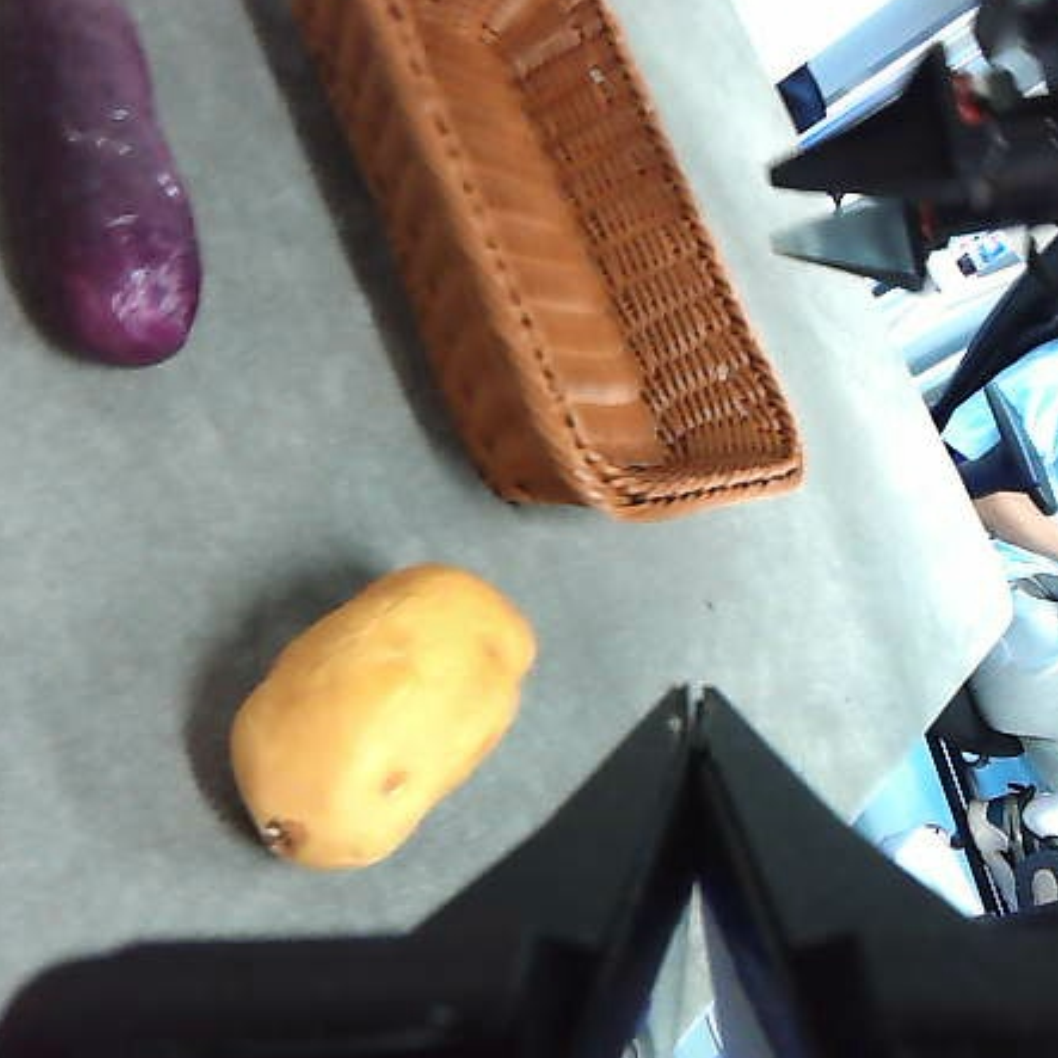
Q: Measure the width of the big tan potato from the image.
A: That'd be about 5.4 cm.
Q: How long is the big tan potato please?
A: 8.4 cm or so.
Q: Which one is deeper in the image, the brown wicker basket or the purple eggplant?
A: The brown wicker basket is the farther one.
